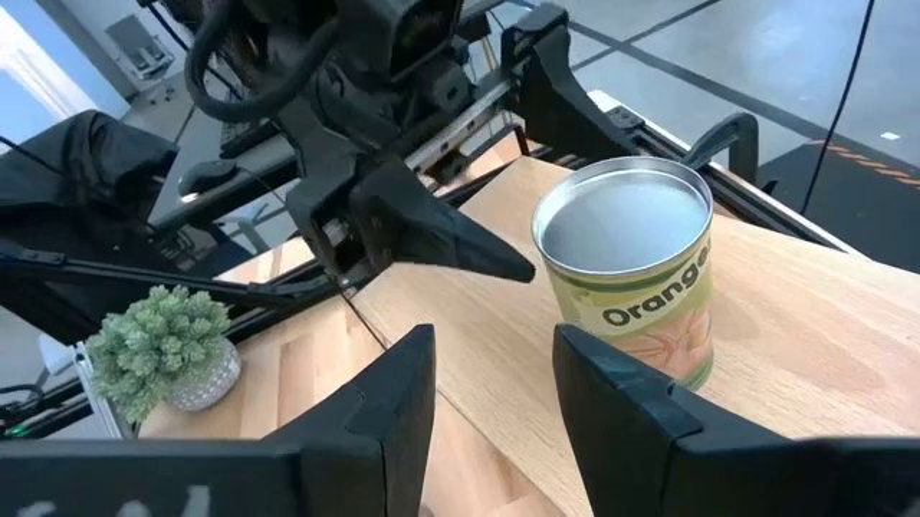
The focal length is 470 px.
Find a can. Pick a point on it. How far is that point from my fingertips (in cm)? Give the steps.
Where the fingertips would meet: at (502, 339), depth ≈ 10.9 cm
Can: at (624, 216), depth ≈ 18.2 cm
Forward = object depth − fingertip depth = 18.2 − 10.9 = 7.3 cm
Right of the fingertips ≈ 5.5 cm
Down from the fingertips ≈ -3.6 cm
Distance = √(forward² + right² + down²) = √(7.3² + 5.5² + (-3.6)²) = 9.8 cm
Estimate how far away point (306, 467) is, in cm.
3.6
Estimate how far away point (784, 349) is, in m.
0.220
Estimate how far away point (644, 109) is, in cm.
222.0
